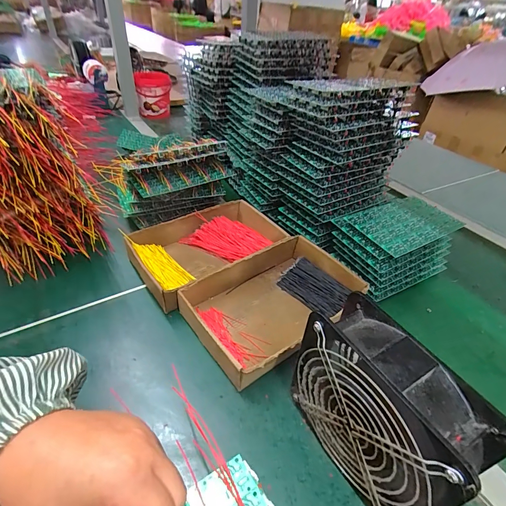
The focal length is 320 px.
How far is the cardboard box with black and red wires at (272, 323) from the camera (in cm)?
44.3
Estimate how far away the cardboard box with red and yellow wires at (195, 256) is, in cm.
52.4
